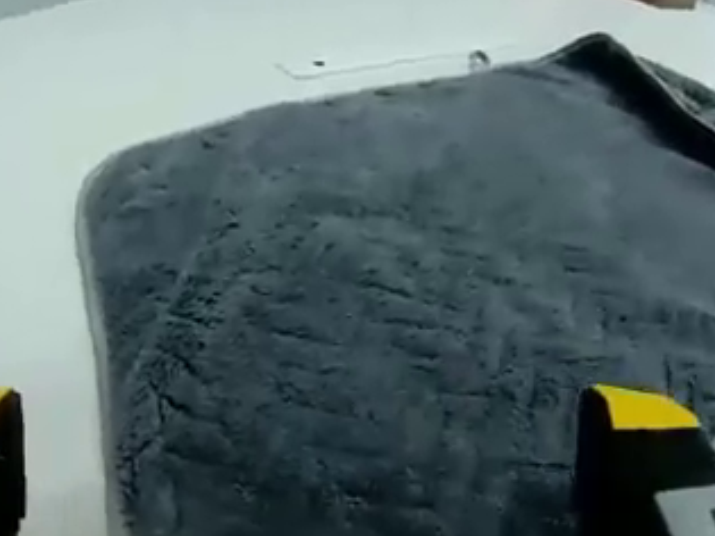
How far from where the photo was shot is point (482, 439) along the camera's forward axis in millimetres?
153

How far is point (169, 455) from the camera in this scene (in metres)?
0.141

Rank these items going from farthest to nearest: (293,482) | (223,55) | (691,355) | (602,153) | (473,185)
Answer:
(223,55) > (602,153) > (473,185) > (691,355) > (293,482)

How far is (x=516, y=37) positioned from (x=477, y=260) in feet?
1.431

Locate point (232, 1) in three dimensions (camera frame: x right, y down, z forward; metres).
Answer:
(-0.181, -0.395, 0.616)

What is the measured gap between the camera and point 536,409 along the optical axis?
162 millimetres

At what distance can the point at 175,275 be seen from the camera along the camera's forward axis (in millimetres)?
199

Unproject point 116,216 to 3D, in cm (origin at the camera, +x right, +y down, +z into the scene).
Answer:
(-12.4, -2.4, 22.5)

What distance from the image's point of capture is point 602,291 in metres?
0.207

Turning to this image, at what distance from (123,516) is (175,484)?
0.86 inches

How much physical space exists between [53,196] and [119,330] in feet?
0.429

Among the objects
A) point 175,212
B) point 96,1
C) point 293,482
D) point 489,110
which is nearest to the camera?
point 293,482

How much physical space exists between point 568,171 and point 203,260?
0.740 feet

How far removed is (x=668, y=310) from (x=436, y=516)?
0.150m

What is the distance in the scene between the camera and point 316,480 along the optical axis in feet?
0.458

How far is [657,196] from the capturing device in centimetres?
26.8

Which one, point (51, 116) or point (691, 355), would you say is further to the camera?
point (51, 116)

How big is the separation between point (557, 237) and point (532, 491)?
0.453ft

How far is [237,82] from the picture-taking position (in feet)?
1.225

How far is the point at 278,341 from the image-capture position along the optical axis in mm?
179

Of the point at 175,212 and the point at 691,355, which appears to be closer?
the point at 691,355

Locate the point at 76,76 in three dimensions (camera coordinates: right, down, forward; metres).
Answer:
(-0.279, -0.184, 0.388)
